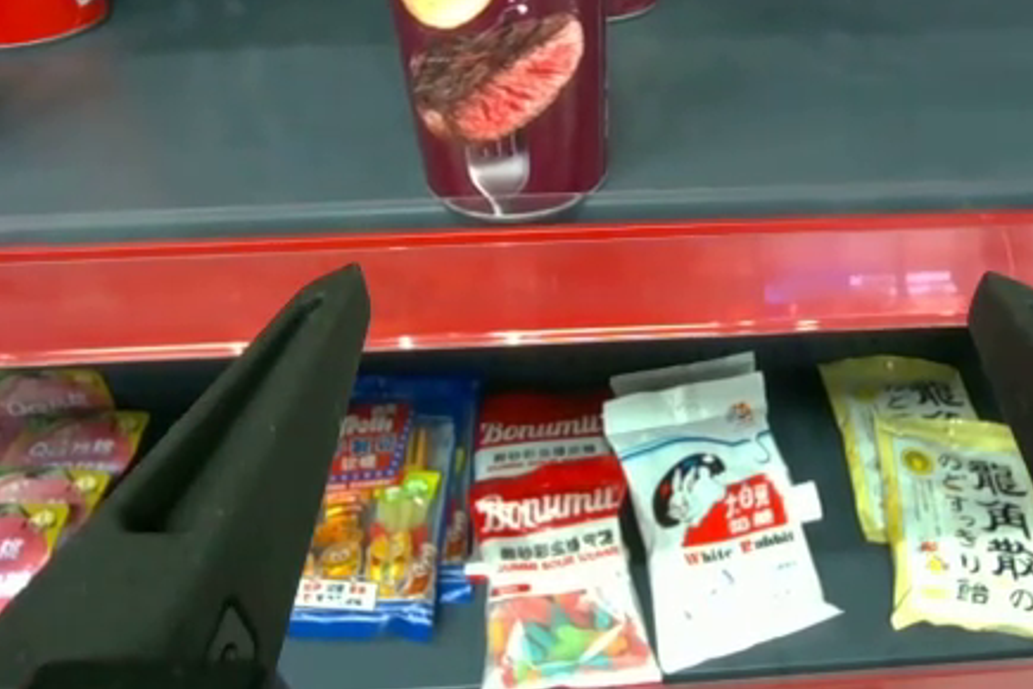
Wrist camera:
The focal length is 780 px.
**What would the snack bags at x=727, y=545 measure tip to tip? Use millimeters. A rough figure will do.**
About 240mm

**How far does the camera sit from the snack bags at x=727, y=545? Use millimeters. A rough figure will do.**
About 600mm

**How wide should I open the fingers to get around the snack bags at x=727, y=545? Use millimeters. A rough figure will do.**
About 124mm

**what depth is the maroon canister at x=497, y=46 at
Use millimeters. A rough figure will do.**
About 220mm

